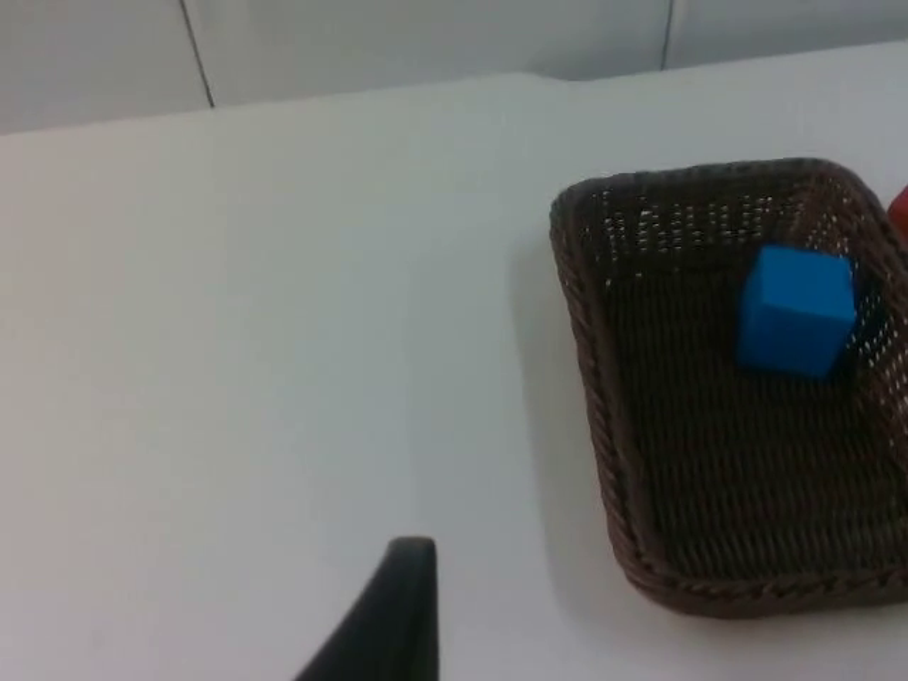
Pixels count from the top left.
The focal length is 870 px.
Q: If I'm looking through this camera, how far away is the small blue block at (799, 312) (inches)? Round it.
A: 18 in
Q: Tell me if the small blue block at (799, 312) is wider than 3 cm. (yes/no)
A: Yes
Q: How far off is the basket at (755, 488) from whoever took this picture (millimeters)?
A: 461 mm
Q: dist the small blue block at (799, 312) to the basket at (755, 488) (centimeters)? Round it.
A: 10 cm
